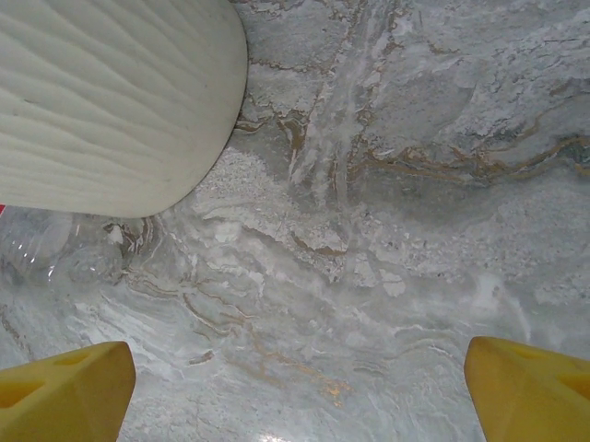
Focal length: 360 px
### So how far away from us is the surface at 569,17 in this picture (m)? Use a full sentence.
From where the picture was taken, the surface at 569,17 is about 0.175 meters away.

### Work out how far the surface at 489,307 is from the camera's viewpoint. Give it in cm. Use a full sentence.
In this image, the depth of the surface at 489,307 is roughly 17.3 centimeters.

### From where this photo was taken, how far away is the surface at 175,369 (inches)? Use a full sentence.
The distance from the camera to the surface at 175,369 is 10.5 inches.

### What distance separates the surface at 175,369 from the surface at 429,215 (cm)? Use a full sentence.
Going straight from the surface at 175,369 to the surface at 429,215 covers 21.1 centimeters.

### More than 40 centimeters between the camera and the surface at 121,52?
no

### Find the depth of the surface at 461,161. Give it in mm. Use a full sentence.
The surface at 461,161 has a depth from the camera of 190 millimeters.

